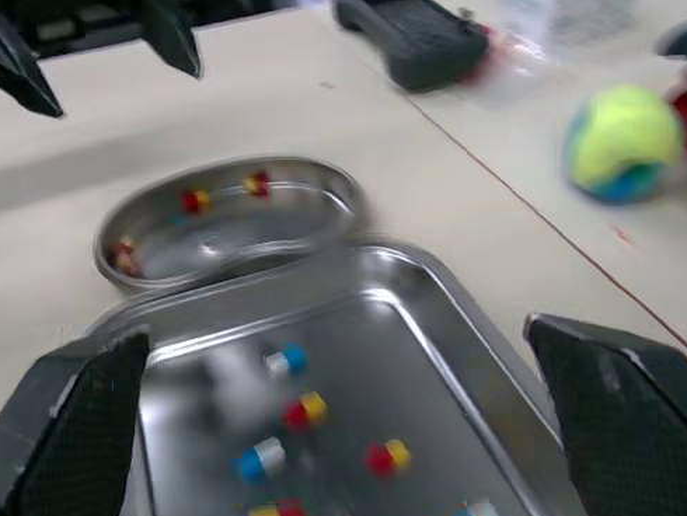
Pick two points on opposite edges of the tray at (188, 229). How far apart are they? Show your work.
Real size ≈ 17.9 cm
Endpoints: (95, 253), (357, 187)
Size in pixels = √((357 − 95)² + (253 − 187)²) = 270 px
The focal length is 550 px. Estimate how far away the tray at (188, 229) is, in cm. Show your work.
Distance = focal length × real size ÷ size in pixels = 550 × 17.9 ÷ 270 = 36.5 cm
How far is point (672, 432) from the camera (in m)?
0.064
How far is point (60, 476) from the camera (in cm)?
6.4
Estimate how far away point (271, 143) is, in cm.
45.7
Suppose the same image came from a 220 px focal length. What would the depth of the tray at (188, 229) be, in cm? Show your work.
Distance = focal length × real size ÷ size in pixels = 220 × 17.9 ÷ 270 = 14.6 cm
